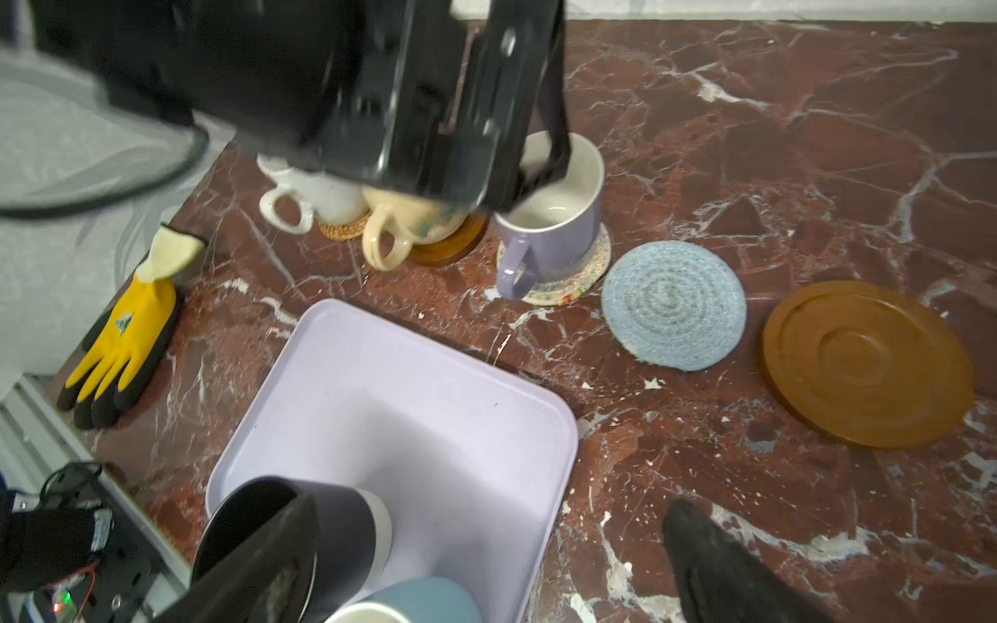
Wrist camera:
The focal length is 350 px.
<question>Starting from the middle of the photo, should the arm slide left or right to touch the grey-blue coaster seen at [673, 293]?</question>
<answer>right</answer>
<question>Suppose the picture is shown in a mirror. Does the grey-blue coaster seen at [673, 293] then appear on the left?</question>
<answer>yes</answer>
